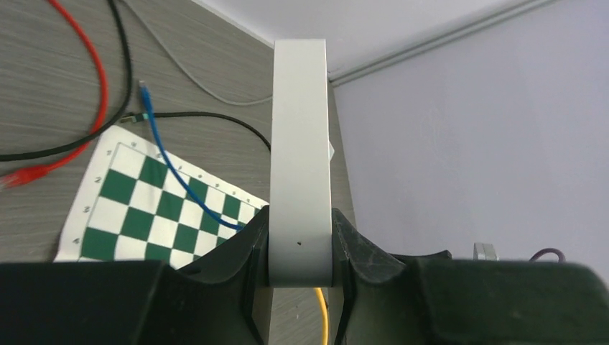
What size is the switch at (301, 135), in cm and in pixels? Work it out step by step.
Actual size ≈ 10.3 cm
Edges: (301, 39), (301, 287)
Size in pixels = 287 − 39 = 248 px
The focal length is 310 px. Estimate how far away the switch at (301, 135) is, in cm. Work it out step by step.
Distance = focal length × actual size / size in pixels = 310 × 10.3 / 248 = 12.9 cm
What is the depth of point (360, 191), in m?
0.99
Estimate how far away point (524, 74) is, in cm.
78.0
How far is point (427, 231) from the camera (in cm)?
88.2
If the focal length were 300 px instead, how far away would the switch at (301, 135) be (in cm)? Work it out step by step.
Distance = focal length × actual size / size in pixels = 300 × 10.3 / 248 = 12.5 cm
